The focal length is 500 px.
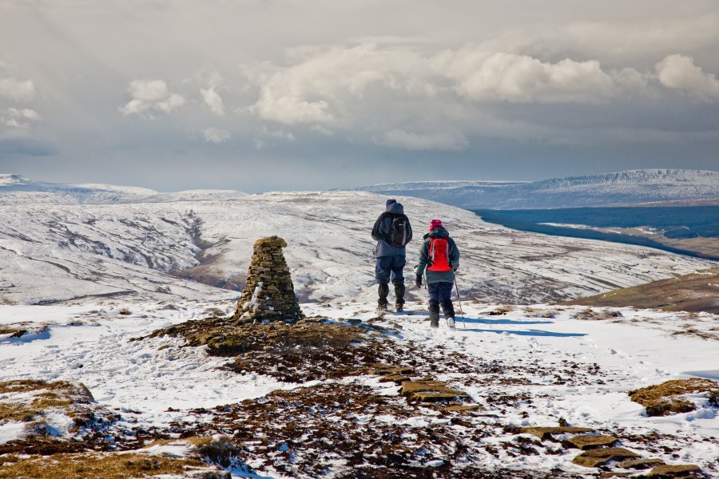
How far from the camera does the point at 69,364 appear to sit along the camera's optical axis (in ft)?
44.9

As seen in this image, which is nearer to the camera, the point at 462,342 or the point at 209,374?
the point at 209,374

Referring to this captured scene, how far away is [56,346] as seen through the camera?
15984mm

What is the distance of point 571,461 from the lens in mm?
6480

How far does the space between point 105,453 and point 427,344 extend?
1115 cm

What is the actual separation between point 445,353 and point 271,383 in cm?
534

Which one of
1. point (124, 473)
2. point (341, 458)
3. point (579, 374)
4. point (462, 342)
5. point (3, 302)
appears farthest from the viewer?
point (3, 302)

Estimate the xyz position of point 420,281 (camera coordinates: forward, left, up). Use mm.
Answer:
(18984, -2316, -1589)

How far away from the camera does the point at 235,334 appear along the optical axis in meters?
15.3

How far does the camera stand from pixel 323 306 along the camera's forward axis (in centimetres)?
2530

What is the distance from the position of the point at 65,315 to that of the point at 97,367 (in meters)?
11.0

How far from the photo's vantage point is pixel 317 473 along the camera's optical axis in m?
6.02

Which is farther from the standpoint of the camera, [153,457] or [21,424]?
[21,424]

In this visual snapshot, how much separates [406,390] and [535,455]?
11.0 ft

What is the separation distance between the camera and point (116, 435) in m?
6.94

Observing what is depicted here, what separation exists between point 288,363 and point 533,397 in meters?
6.41

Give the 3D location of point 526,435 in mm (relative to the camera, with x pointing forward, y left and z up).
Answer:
(7355, -2446, -2880)

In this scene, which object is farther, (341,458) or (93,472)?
(341,458)

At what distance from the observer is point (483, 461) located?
653 centimetres

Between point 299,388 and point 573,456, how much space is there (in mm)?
5935

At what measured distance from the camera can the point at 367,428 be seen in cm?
768

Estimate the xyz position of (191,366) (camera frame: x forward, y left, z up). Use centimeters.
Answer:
(1347, 452, -340)

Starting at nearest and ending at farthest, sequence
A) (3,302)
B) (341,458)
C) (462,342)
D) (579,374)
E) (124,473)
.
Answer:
(124,473)
(341,458)
(579,374)
(462,342)
(3,302)
